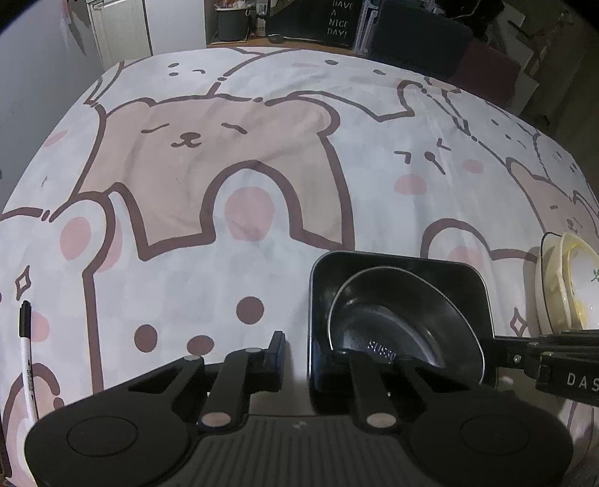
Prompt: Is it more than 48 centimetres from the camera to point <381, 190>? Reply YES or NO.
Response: NO

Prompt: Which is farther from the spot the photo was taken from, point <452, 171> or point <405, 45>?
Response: Probably point <405, 45>.

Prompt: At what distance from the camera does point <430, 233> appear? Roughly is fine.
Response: About 25 centimetres.

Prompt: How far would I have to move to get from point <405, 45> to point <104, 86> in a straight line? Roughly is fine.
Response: I'd say 104 centimetres.

